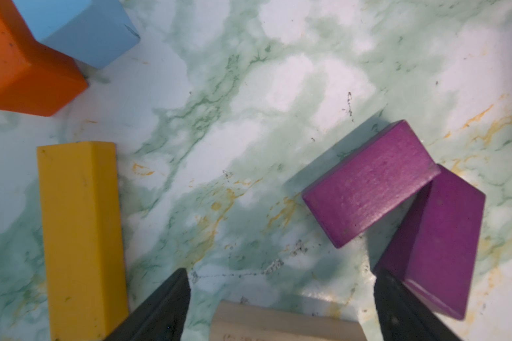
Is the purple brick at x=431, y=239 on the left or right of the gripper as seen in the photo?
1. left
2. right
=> 2.
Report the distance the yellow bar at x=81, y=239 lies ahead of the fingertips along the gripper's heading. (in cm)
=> 1.6cm
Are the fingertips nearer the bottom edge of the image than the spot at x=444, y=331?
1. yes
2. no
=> 2.
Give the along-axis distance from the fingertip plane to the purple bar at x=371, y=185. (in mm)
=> 24mm
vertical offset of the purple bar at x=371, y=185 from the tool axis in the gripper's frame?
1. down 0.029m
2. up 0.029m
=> 2.
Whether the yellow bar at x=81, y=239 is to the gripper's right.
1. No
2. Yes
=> 1.
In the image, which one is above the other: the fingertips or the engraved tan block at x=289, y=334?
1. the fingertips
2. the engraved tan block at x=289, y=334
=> 1.
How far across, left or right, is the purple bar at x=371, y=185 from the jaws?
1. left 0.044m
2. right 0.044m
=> 2.
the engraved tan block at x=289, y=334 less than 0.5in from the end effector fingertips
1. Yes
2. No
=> 2.
